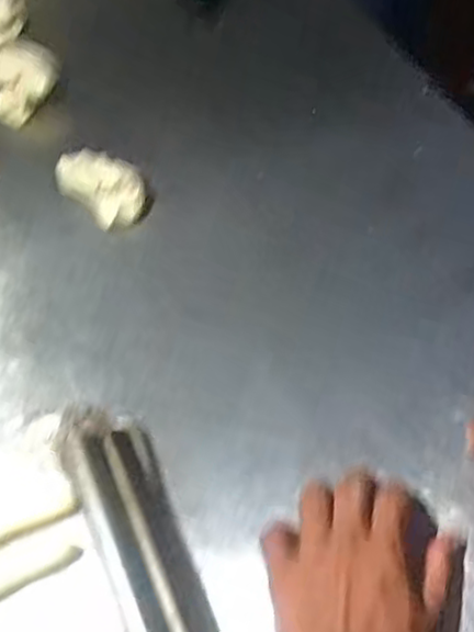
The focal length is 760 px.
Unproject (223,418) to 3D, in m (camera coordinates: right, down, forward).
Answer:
(-0.008, 0.075, 0.566)

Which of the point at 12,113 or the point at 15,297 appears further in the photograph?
the point at 12,113

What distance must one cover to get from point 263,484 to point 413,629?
6.13 inches

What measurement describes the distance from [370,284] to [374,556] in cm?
24.9

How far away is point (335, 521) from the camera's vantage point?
45.0 centimetres

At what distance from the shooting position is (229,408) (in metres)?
0.569

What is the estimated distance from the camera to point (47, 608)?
433mm

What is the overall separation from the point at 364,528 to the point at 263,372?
0.173 metres

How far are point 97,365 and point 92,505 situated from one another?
17.9 cm

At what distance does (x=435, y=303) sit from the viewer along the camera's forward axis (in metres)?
0.601

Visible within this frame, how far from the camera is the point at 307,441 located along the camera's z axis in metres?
0.545

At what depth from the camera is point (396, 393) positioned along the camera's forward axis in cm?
56.1

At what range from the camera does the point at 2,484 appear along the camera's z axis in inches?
19.01

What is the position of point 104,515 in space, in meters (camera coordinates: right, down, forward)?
(-0.075, 0.117, 0.463)

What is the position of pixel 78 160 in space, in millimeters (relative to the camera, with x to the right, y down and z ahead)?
(-134, -135, 697)

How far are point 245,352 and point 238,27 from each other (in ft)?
1.403

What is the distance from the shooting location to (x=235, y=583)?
1.637ft

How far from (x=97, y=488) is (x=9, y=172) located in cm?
37.1

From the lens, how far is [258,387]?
1.889 ft
